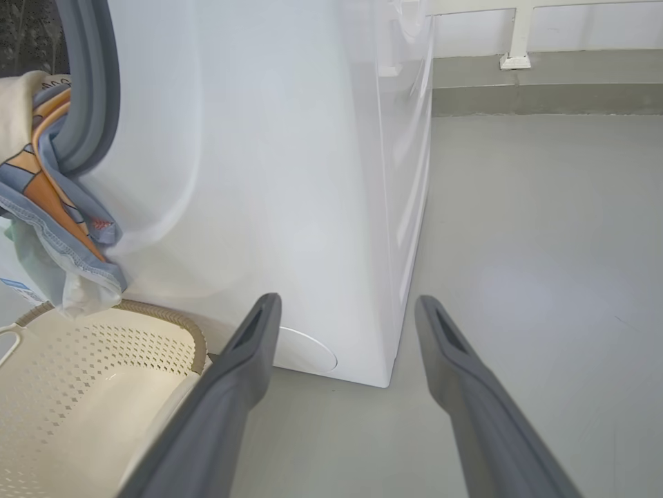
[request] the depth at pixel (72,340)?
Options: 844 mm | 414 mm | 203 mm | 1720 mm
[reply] 414 mm
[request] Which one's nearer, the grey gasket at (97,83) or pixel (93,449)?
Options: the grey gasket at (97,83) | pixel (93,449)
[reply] the grey gasket at (97,83)
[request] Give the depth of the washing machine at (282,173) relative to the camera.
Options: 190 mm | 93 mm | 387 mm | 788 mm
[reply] 190 mm
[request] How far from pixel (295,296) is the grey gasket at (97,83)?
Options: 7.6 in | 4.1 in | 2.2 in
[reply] 7.6 in
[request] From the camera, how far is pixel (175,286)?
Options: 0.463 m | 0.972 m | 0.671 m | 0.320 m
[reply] 0.320 m
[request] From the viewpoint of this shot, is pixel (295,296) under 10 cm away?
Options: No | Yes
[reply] No
